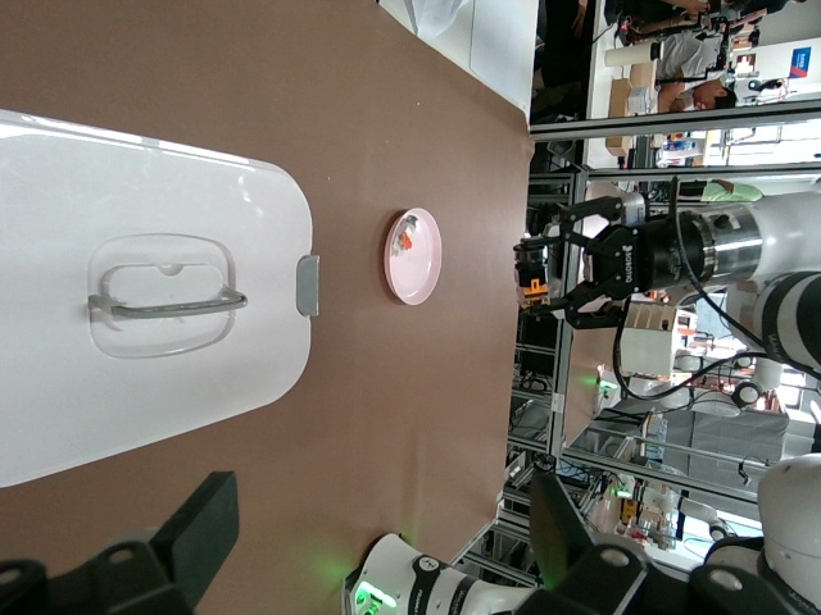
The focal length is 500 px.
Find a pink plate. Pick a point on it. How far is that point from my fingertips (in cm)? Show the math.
Where the fingertips would meet: pixel (383, 500), depth ≈ 16.4 cm
Pink plate: pixel (414, 240), depth ≈ 94.4 cm
Forward = object depth − fingertip depth = 94.4 − 16.4 = 78.0 cm
Right of the fingertips ≈ 1.1 cm
Down from the fingertips ≈ -20.0 cm
Distance = √(forward² + right² + down²) = √(78.0² + 1.1² + (-20.0)²) = 80.5 cm
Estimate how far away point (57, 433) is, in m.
0.337
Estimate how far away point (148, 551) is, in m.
0.112
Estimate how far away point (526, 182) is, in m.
1.434
